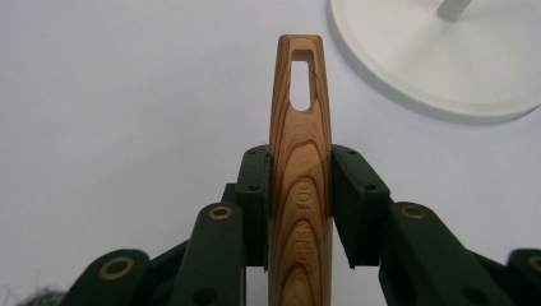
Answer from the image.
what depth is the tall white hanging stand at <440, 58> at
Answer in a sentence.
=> The camera's distance to the tall white hanging stand at <440, 58> comes out to 0.219 m.
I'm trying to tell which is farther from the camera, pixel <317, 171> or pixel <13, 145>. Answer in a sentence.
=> Measured from the camera, the farther of pixel <317, 171> and pixel <13, 145> is pixel <13, 145>.
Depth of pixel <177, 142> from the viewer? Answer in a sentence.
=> In this image, the depth of pixel <177, 142> is roughly 0.178 m.
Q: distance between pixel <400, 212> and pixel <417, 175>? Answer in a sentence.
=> The segment joining pixel <400, 212> and pixel <417, 175> has a length of 0.127 m.
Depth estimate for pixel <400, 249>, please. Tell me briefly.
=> Pixel <400, 249> sits 0.064 m from the camera.
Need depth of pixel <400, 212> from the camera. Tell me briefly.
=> The camera depth at pixel <400, 212> is 0.070 m.
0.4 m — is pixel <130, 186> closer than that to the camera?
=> yes
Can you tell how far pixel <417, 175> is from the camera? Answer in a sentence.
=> Relative to the camera, pixel <417, 175> sits at a depth of 0.180 m.
